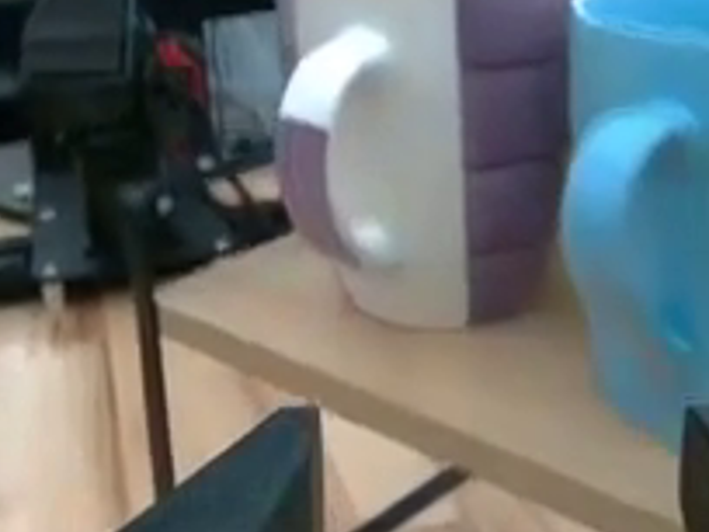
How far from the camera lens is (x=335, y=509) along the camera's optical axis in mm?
496

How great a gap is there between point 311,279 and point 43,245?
0.42 m

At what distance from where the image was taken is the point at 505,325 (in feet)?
1.07

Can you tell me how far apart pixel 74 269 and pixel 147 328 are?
0.37m

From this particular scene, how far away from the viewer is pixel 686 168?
0.22 m

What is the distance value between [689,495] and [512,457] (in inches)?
6.49

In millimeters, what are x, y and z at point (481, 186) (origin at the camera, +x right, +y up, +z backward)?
(33, 21, -292)

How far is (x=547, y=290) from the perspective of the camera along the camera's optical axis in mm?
341

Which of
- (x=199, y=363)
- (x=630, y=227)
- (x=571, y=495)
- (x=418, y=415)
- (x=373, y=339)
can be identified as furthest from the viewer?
(x=199, y=363)

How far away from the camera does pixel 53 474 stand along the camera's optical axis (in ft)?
1.75

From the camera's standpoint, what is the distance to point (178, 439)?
0.56 metres

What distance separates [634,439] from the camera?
270 millimetres

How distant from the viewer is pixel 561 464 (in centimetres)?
26.1

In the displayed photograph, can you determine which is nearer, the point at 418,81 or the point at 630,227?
the point at 630,227

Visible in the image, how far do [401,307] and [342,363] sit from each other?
25 mm

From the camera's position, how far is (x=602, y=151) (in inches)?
8.22

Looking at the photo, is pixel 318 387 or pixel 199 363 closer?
pixel 318 387

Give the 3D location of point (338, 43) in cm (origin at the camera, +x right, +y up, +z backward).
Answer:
(-0.3, 5.4, -27.4)

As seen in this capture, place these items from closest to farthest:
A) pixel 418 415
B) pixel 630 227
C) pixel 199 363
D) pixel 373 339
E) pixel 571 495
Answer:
1. pixel 630 227
2. pixel 571 495
3. pixel 418 415
4. pixel 373 339
5. pixel 199 363

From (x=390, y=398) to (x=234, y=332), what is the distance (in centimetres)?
6.1

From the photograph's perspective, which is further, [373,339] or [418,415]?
[373,339]

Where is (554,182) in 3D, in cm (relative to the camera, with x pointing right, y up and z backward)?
(5.5, 2.3, -30.6)

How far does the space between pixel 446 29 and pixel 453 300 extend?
80mm
